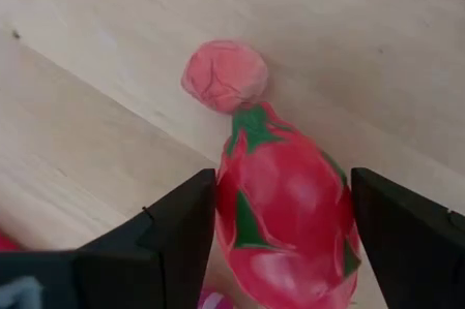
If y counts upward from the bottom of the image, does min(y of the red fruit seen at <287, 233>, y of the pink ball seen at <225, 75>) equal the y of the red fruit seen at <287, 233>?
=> Yes
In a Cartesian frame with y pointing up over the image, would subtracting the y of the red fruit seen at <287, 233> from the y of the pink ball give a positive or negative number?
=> Positive
